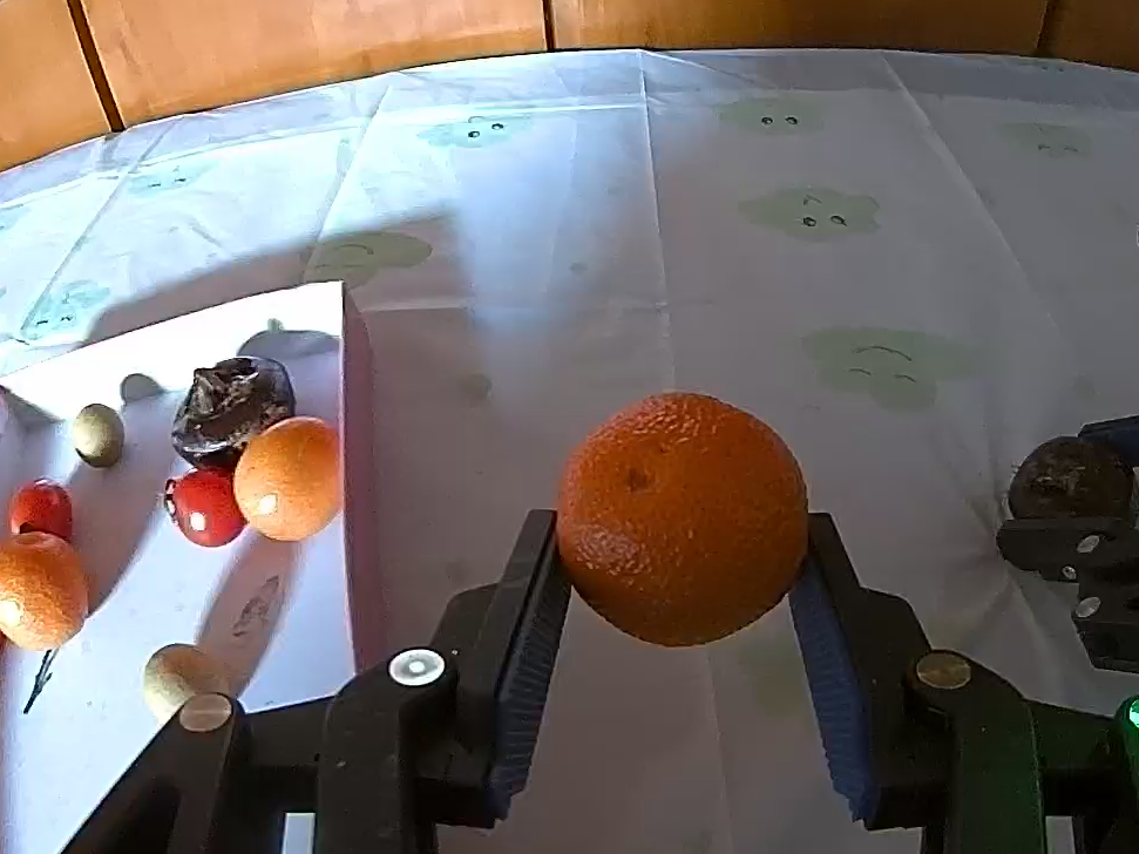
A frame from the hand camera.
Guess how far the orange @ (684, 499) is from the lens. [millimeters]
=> 97 mm
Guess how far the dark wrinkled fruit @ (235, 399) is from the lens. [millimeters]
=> 206 mm
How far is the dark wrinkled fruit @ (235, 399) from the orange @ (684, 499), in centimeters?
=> 18 cm
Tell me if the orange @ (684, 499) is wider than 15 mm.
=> yep
